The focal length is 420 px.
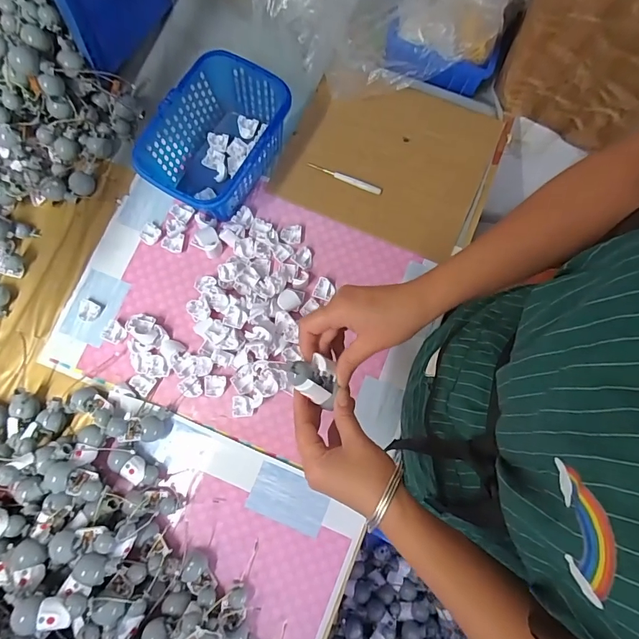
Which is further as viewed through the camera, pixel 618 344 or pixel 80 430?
pixel 80 430

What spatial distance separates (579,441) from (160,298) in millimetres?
593

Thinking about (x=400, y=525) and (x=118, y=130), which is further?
(x=118, y=130)

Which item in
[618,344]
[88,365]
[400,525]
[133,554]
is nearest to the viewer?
[618,344]

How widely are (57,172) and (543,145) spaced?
85.5 cm

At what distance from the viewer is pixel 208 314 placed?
62.5 cm

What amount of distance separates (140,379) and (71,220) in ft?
0.922

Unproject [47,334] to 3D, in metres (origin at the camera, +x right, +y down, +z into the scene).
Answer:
(-0.419, 0.024, 0.647)

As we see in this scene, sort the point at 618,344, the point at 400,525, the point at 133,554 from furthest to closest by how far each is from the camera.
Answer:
1. the point at 133,554
2. the point at 400,525
3. the point at 618,344

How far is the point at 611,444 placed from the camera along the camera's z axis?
0.650ft

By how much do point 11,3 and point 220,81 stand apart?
0.278 metres

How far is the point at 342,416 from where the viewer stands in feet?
1.287

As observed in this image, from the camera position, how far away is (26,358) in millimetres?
624

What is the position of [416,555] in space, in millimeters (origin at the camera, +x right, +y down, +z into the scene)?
(77, 188, 336)

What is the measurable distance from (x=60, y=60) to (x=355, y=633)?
1.055 m

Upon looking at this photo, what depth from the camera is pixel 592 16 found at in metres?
0.540

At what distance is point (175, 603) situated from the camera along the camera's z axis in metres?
0.549

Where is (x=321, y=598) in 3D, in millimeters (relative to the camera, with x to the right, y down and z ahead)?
(2, 379, 571)

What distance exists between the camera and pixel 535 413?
10.38 inches

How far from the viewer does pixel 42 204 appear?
663 millimetres

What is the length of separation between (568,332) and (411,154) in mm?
514

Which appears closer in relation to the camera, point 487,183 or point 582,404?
point 582,404

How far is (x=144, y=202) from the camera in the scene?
68.3 cm
